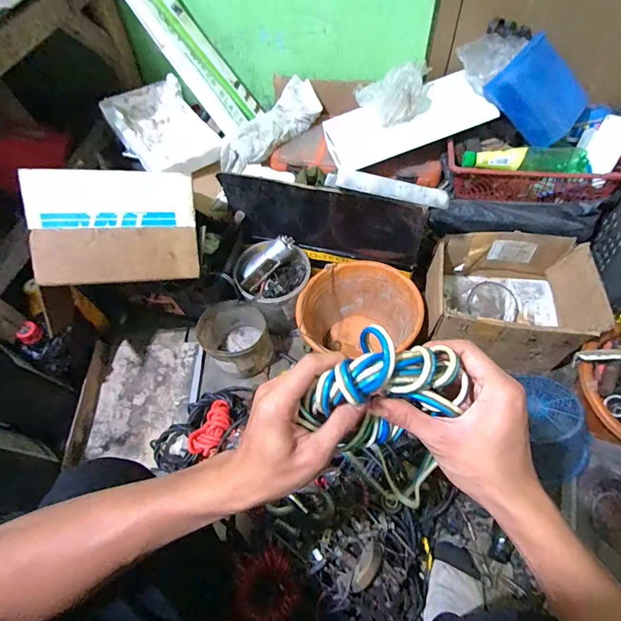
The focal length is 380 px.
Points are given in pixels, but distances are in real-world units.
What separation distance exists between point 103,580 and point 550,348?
79.5cm

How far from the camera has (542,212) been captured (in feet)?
2.58

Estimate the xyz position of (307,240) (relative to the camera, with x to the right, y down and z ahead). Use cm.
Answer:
(-0.6, -16.3, 88.0)

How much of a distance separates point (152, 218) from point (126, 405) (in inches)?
18.34

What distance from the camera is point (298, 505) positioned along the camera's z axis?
0.59 metres

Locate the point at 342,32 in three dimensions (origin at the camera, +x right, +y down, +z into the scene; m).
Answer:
(0.071, -0.610, 0.828)

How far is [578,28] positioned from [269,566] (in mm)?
1131

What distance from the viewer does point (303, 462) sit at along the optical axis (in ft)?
0.89

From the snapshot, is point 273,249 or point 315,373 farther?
point 273,249

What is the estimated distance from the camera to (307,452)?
0.27 m

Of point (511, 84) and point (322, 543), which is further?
point (511, 84)

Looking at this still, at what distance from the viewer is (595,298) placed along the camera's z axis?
70.8 cm

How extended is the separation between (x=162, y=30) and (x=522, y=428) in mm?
955

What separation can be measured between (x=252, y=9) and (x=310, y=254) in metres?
0.54

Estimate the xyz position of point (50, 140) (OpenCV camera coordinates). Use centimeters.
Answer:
(-63.7, -41.7, 92.5)

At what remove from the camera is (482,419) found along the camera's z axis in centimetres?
27.1

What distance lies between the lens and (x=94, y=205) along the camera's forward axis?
639 mm

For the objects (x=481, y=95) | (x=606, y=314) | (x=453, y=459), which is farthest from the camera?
(x=481, y=95)

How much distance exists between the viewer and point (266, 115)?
2.987ft

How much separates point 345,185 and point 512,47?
0.45 m

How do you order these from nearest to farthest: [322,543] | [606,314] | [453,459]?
[453,459] → [322,543] → [606,314]

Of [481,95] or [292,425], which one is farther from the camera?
[481,95]

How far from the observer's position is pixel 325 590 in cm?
59.4
